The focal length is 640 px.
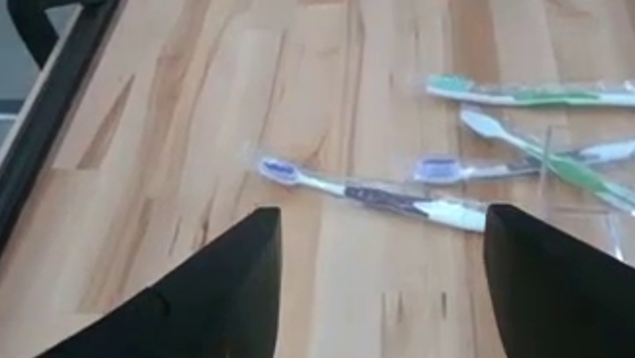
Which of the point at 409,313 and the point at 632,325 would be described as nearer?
the point at 632,325

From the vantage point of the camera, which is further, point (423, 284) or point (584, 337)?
point (423, 284)

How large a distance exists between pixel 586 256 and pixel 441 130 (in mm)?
393

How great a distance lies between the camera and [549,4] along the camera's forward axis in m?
0.535

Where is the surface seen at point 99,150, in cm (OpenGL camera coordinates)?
(-17.2, 2.3, -50.7)

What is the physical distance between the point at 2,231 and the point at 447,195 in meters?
0.315

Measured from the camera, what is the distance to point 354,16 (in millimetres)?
562

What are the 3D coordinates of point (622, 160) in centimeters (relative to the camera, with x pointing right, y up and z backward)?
(21.0, 1.3, -43.3)

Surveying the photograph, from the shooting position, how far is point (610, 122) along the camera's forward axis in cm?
45.3

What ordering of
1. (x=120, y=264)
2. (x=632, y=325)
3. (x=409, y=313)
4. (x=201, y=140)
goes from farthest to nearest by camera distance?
(x=201, y=140), (x=120, y=264), (x=409, y=313), (x=632, y=325)

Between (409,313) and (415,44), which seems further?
(415,44)

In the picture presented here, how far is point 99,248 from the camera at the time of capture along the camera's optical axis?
0.452m

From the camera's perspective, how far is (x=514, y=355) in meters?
0.096

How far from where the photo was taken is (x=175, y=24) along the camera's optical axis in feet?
1.931

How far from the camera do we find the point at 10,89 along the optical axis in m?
1.876

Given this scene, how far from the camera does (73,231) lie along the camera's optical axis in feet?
1.524

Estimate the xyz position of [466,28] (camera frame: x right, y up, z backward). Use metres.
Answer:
(0.128, 0.129, -0.533)

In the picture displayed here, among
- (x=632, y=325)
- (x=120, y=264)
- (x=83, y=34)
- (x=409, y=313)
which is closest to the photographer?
(x=632, y=325)

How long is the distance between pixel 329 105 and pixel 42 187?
0.752 ft

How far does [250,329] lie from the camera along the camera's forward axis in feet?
0.273

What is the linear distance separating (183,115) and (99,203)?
0.318 ft

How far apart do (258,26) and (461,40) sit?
0.181 metres

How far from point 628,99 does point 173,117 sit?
0.350 m
